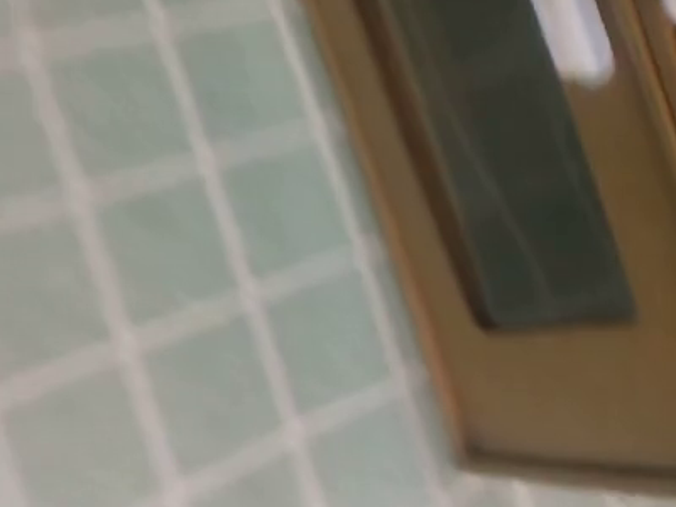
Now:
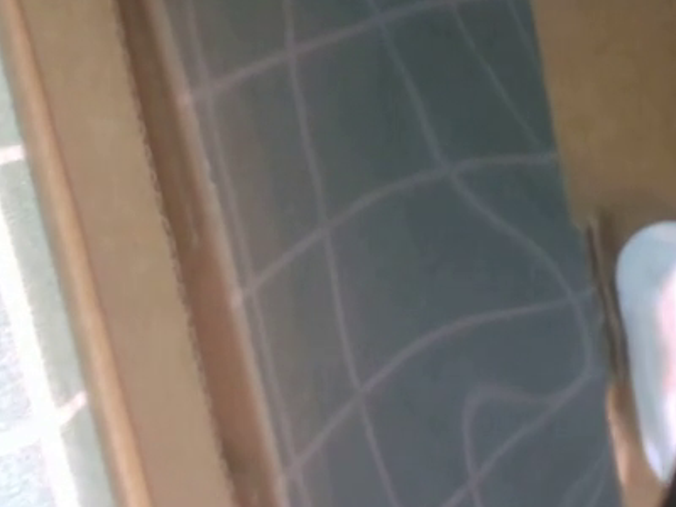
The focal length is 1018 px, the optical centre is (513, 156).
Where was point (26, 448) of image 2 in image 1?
[307, 146]
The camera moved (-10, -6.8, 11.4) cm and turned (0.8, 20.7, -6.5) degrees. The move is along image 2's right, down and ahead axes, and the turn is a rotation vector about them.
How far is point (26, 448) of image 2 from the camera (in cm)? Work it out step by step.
Same point in image 1: (307, 146)
Lens distortion: small
Corrected for the turn = (307, 146) rotated by (-0.8, -20.7, 6.5) degrees = (-123, 110)
Disparity in y = 110 - 448 = -338 px
Pixels from centre = 110 - 156 = -46 px
Depth = (focal length * move down - pixels from centre * move ahead) / disparity = (1018 * (-6.8) - (-46) * 11.4) / (-338) = (-6922.4 - (-524.4)) / (-338) = -6398 / (-338) = 18.9 cm
